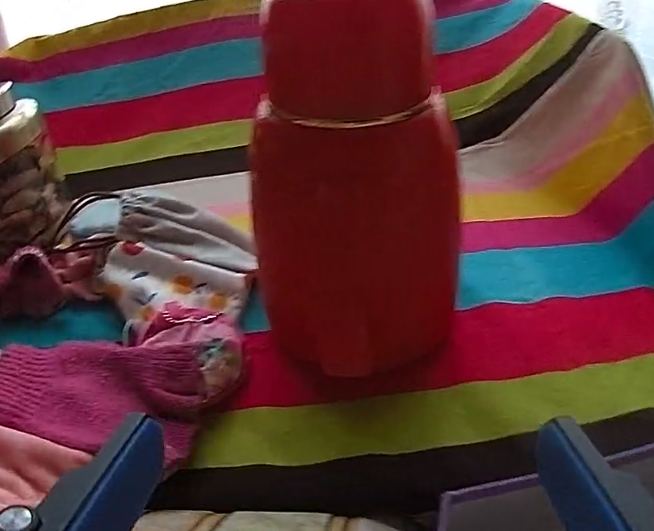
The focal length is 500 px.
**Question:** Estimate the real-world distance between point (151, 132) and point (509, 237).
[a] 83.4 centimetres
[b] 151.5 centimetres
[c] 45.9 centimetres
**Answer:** c

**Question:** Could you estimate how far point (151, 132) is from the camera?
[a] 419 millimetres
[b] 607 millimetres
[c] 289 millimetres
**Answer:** b

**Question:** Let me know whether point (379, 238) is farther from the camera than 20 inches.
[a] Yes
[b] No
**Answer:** b

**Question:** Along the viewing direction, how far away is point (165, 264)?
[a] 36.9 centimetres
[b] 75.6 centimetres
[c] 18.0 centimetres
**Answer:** a

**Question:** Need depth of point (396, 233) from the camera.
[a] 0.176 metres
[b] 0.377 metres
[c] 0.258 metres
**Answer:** c

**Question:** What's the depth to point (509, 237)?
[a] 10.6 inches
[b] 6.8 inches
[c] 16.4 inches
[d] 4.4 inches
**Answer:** c

